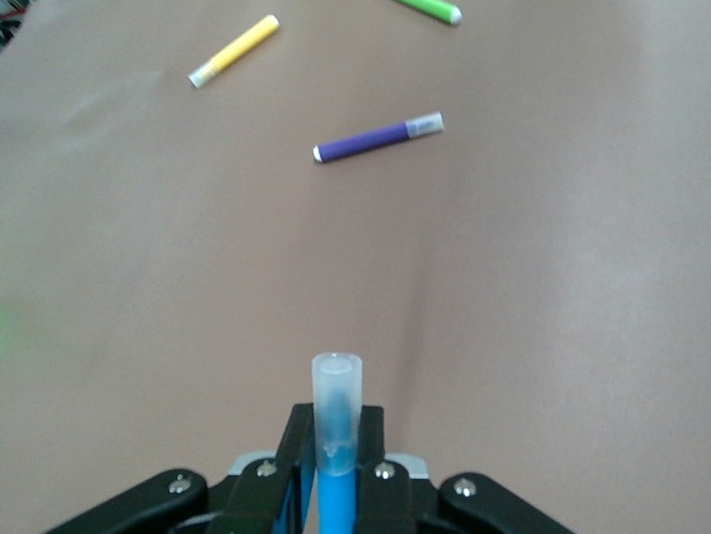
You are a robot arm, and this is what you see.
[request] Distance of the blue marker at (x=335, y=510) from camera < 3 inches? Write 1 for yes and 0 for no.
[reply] 0
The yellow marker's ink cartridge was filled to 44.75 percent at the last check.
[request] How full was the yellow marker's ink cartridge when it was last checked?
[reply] It was 44.75 percent full at the last check.
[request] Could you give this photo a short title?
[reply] Gripper and colourful markers
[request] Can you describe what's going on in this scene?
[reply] A black gripper at the bottom of the view holds a bright blue marker with a translucent cap. Beyond it, yellow, purple and green markers lie scattered on a plain brownish surface. A few dark and red bits are just visible in the top left corner.
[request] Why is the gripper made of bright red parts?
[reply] It isn't red; the gripper's parts are mostly black.
